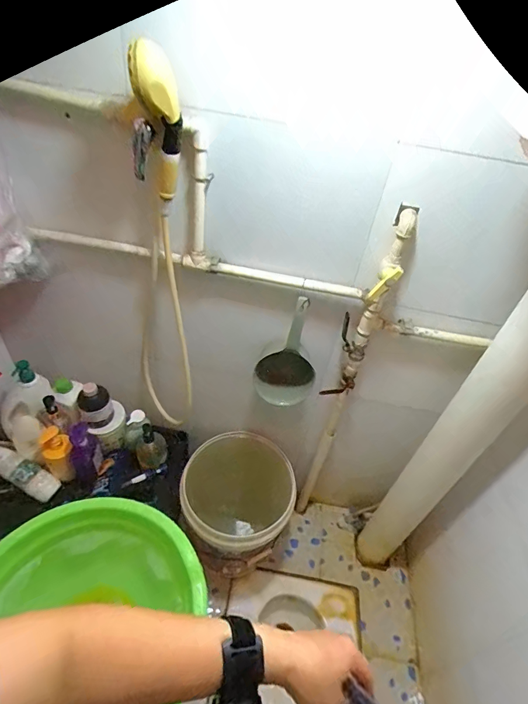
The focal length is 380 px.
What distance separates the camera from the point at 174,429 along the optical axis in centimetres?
115.7

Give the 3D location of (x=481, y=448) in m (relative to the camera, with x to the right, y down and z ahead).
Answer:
(0.479, 0.212, 0.844)

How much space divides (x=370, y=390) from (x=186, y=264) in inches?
21.92

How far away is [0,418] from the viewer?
3.589ft

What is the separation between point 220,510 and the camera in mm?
1280

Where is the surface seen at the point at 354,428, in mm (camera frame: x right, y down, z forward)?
(255, 215, 1082)

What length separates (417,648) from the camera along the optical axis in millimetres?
1115

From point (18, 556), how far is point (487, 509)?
103.4 cm

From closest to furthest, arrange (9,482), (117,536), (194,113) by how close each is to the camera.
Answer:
(194,113) < (117,536) < (9,482)

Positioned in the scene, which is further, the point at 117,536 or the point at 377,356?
the point at 377,356

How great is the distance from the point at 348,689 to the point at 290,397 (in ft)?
1.988

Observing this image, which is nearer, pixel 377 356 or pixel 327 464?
pixel 377 356

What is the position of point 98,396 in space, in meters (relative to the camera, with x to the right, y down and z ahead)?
(-0.455, 0.123, 1.057)

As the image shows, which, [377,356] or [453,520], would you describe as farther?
[453,520]

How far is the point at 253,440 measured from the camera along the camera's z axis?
1.200 metres

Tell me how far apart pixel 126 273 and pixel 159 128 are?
0.384m

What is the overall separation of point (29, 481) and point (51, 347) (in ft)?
1.278

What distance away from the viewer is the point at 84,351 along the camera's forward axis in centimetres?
120.5

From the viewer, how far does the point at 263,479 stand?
1.263 m

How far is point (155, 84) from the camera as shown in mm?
535

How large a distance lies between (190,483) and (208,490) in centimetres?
6.4

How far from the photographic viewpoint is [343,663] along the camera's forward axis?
352 millimetres

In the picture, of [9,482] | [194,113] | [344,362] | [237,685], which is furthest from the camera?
[9,482]
